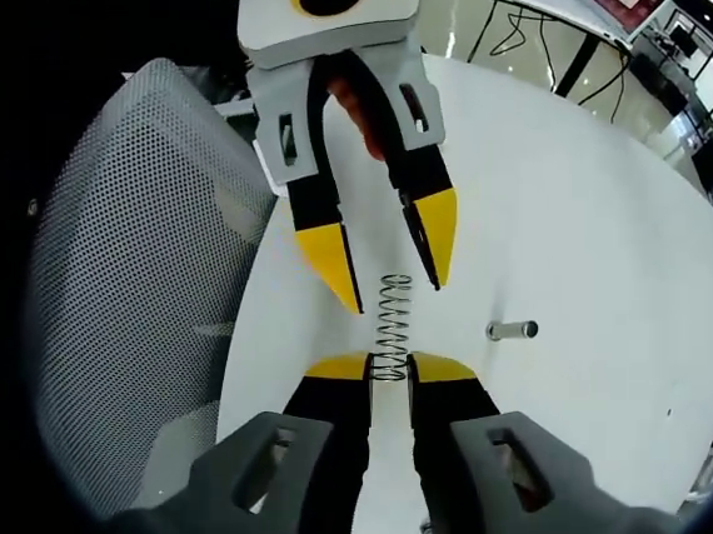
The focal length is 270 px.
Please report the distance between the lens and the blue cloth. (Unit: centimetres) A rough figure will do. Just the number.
not in view
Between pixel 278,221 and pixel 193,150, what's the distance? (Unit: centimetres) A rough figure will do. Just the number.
10
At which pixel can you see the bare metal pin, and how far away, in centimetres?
510,330, 16 cm
